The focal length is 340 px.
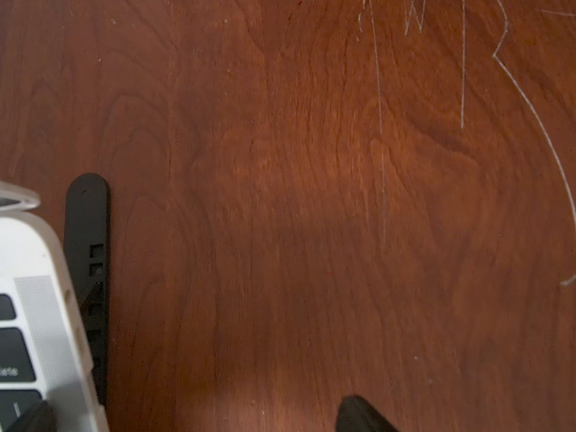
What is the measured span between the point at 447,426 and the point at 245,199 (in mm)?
136

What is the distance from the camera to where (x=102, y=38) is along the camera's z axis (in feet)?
0.796

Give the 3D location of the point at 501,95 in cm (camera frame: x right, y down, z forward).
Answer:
(10.7, -5.9, 21.7)

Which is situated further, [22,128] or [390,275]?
[22,128]

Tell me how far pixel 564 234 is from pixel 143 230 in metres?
0.210

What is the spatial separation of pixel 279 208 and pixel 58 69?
0.204m

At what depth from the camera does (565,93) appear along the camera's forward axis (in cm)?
21.7

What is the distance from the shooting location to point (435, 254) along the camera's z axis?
19.2cm

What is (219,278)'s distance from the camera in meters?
0.187

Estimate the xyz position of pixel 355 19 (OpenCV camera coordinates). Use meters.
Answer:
(0.038, -0.115, 0.235)

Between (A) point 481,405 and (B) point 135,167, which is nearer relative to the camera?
(A) point 481,405

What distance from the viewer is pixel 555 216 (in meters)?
0.198

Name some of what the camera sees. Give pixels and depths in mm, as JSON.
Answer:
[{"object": "dark stand", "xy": [89, 252], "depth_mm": 188}]

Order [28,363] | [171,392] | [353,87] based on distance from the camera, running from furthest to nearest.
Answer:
[353,87] → [171,392] → [28,363]

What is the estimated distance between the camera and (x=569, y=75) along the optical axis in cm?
22.0

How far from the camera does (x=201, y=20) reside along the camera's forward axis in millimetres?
242

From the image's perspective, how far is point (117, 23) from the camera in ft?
0.808

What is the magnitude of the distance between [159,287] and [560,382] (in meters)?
0.186
